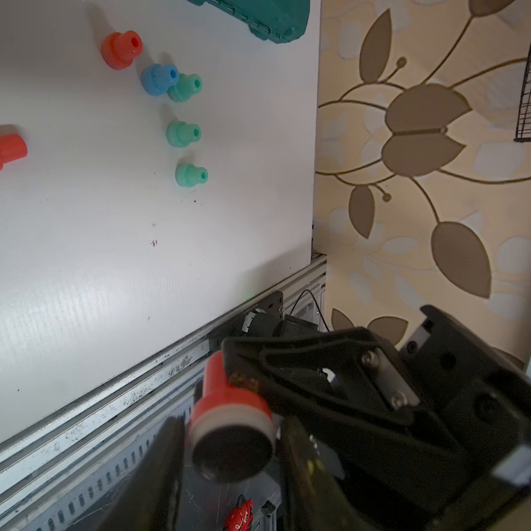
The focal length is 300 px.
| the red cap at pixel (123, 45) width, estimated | 4.0 centimetres. |
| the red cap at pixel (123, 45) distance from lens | 26.3 centimetres. |
